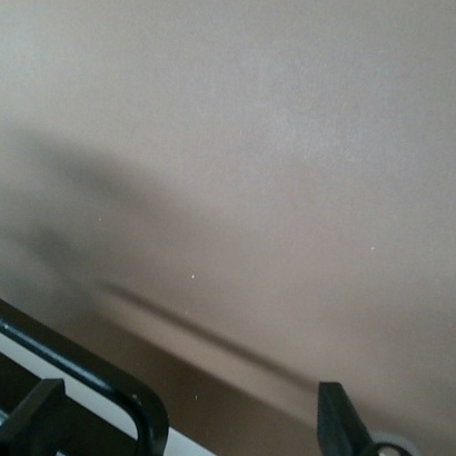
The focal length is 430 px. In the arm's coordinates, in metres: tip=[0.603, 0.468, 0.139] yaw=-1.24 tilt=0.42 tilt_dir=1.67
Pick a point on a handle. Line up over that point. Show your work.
Handle: pixel (29, 333)
Going straight down, the gripper lands at: (287, 318)
Gap right in the picture ~ -0.073 m
Gap up in the picture ~ 0.019 m (measured parallel to the ground, though from here the point appears below the landing spot)
Picture right, in the arm's axes = (cos(yaw), sin(yaw)) = (cos(-1.24), sin(-1.24)) = (0.325, -0.946)
Picture up, in the arm's axes = (-sin(yaw), cos(yaw)) = (0.946, 0.325)
Move = gap right * picture right + gap up * picture up = -0.073 * (0.325, -0.946) + 0.019 * (0.946, 0.325) = (-0.006, 0.075) m
New position = tip + move = (0.603, 0.468) + (-0.006, 0.075) = (0.597, 0.543) m
Distance to move = sqrt((-0.006)**2 + 0.075**2) = 0.075 m
Lined up before moving (within 0.02 m)? 0.075 >= 0.02, so no
